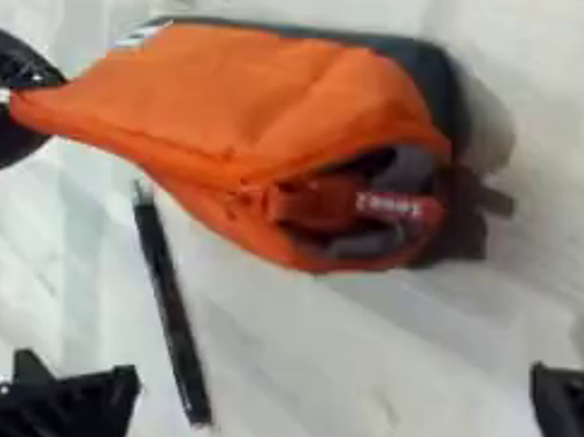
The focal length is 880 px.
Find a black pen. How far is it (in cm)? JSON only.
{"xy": [150, 222], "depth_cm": 49.2}
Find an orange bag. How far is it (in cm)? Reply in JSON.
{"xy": [282, 123], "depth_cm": 27.8}
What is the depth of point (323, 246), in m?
0.280
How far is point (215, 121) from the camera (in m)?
0.290
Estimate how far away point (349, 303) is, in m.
0.369
